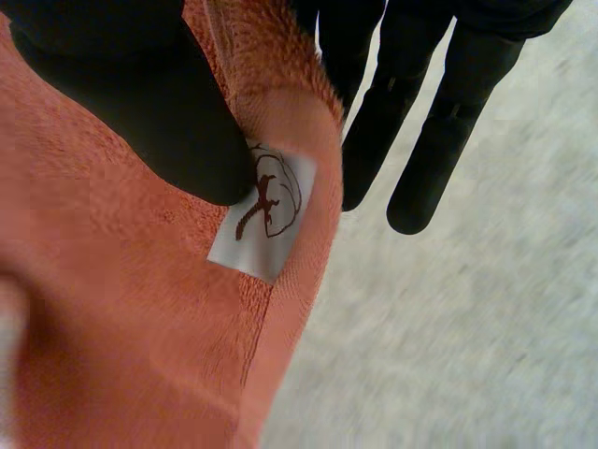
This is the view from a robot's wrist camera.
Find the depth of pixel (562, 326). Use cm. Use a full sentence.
The depth of pixel (562, 326) is 46.6cm.
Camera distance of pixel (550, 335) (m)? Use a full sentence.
The depth of pixel (550, 335) is 0.468m.
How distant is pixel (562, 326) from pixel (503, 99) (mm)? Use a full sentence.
The vector from pixel (503, 99) to pixel (562, 326) has a length of 307mm.
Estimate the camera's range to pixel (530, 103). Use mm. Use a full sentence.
From where the picture was taken, pixel (530, 103) is about 489mm away.
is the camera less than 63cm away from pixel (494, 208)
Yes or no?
yes
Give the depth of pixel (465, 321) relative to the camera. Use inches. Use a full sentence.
From the lens, pixel (465, 321) is about 19.0in away.
